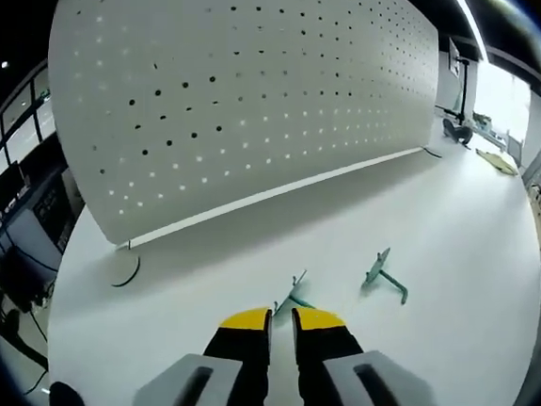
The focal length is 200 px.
(1) What's the depth to the spot at pixel <348, 294>?
[A] 20 centimetres
[B] 41 centimetres
[C] 28 centimetres
[D] 14 centimetres
Solution: [D]
(2) Is the spot at pixel <197, 58> farther from the camera than the spot at pixel <123, 237>?
[A] No
[B] Yes
Solution: [A]
(3) What's the distance to the spot at pixel <301, 143> from the camera position?
[A] 24 centimetres
[B] 12 centimetres
Solution: [A]
